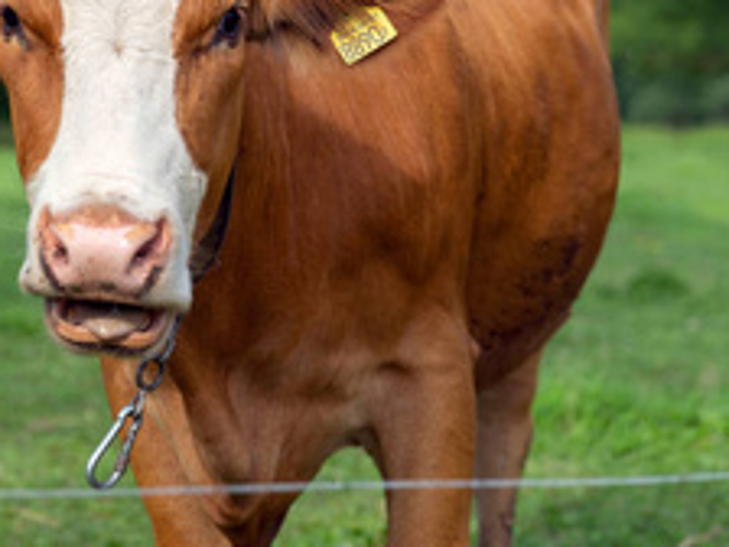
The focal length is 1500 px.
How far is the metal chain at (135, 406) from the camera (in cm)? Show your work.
Opposite edges: (178, 320), (90, 488)
True size ≈ 39.1 cm
Size in pixels = sqrt((178 - 90)^2 + (488 - 320)^2) = 190 px
Distance from the camera = focal length * true size / size in pixels = 1500 * 39.1 / 190 = 308.7 cm
